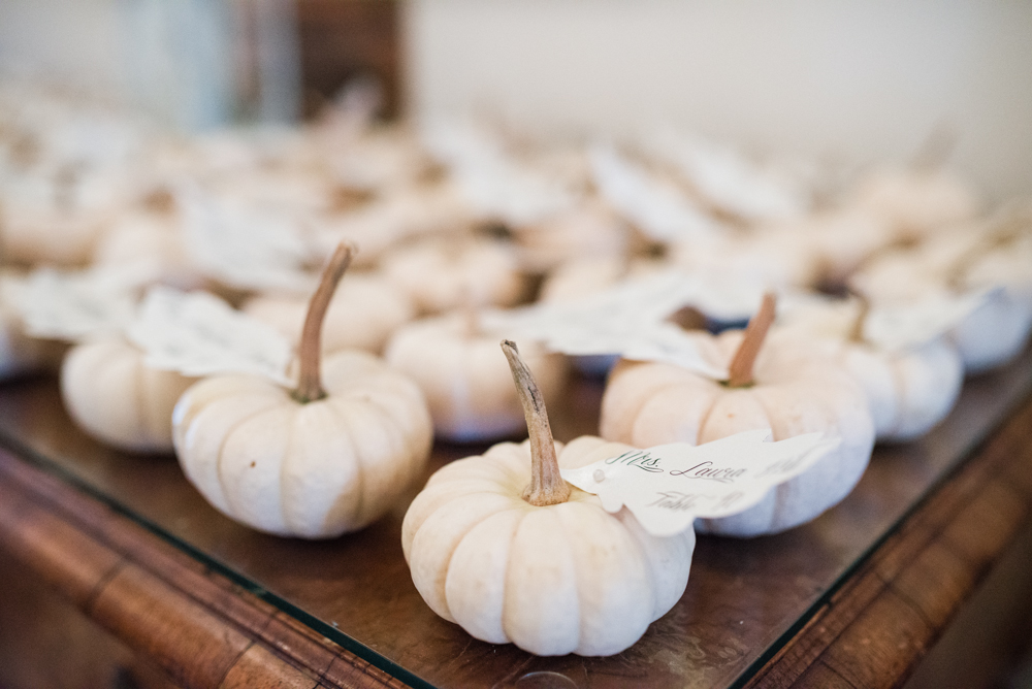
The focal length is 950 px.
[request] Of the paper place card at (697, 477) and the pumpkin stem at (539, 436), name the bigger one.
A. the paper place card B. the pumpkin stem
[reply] A.
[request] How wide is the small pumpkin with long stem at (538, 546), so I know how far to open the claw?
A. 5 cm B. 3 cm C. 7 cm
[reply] C.
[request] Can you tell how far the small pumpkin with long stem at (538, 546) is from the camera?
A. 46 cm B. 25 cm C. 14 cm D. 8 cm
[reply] B.
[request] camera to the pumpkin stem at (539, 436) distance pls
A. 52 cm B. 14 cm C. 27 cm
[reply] C.
